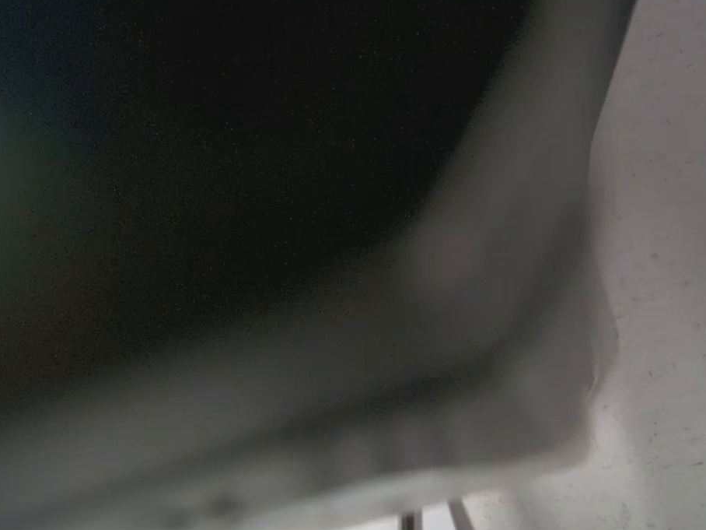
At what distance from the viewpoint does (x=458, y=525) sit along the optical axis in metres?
0.135

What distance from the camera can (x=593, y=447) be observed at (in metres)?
0.133

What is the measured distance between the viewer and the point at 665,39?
16.3 cm

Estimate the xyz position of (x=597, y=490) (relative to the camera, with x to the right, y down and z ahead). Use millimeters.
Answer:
(66, 57, 129)

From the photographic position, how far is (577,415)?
136 mm

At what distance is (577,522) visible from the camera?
0.128m

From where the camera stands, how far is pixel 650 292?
0.463 feet

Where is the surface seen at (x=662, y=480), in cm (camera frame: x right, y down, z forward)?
(8.2, 5.3, 12.5)

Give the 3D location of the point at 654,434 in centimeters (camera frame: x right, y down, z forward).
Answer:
(8.1, 4.3, 12.9)

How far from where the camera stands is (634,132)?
0.157 meters

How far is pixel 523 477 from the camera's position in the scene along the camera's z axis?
13.5 centimetres

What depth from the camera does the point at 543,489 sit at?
133 millimetres
